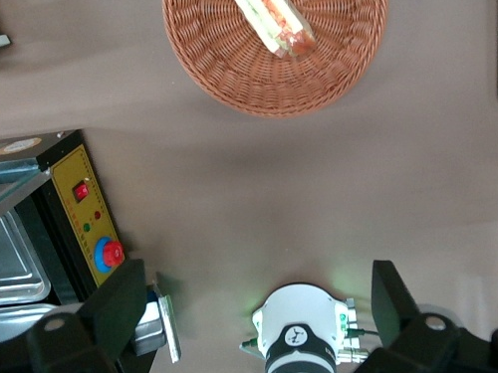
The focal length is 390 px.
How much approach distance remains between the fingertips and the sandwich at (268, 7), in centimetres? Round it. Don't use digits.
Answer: Thirty-two centimetres.
